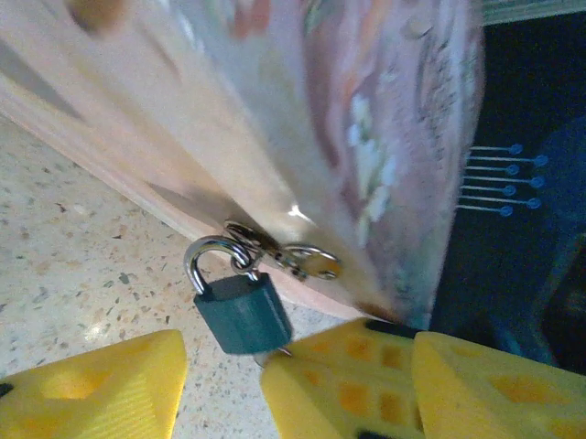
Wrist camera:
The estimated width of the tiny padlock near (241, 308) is 1 inch.
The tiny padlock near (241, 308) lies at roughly 4 inches from the camera.
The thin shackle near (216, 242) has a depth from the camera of 4 inches.
